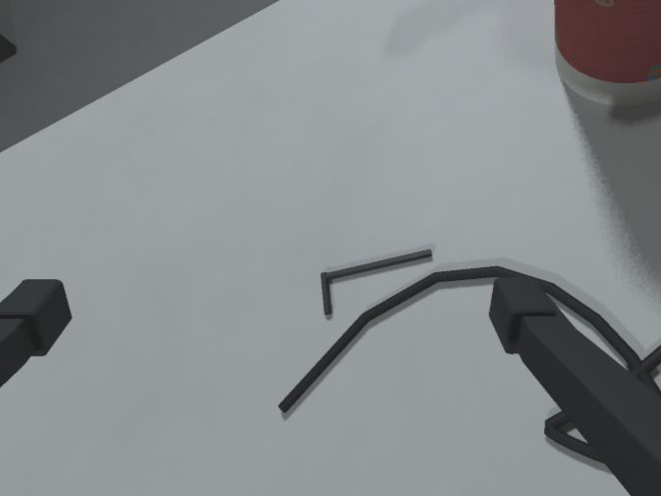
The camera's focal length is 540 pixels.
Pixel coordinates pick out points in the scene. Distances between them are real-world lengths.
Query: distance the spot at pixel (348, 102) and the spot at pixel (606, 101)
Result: Around 116 mm.
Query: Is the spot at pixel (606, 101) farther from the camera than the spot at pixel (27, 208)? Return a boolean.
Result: False
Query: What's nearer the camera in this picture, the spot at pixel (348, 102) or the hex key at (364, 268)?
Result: The nearer one is the hex key at (364, 268).
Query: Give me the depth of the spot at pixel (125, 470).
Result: Approximately 245 mm.
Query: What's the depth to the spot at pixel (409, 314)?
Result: Estimated at 223 mm.
